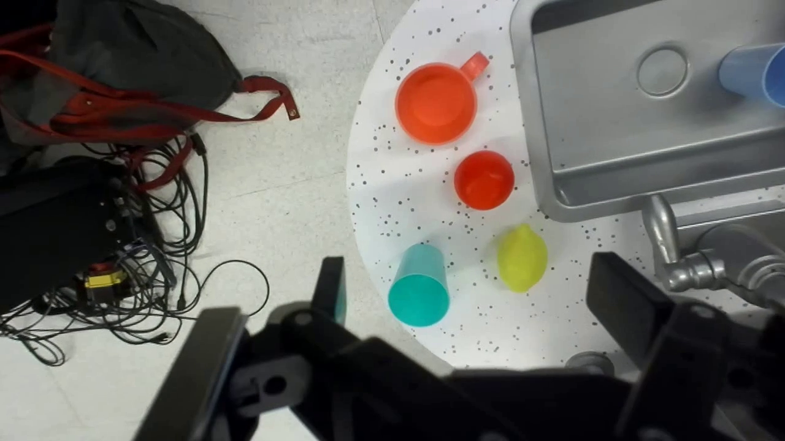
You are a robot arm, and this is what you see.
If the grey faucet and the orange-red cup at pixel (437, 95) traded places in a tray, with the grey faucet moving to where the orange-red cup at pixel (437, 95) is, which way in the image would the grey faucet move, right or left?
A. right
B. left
B. left
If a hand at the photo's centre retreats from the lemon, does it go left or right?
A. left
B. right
A. left
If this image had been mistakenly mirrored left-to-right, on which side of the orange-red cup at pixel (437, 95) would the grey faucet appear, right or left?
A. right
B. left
B. left
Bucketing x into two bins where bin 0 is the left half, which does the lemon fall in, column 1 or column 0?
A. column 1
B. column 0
A. column 1
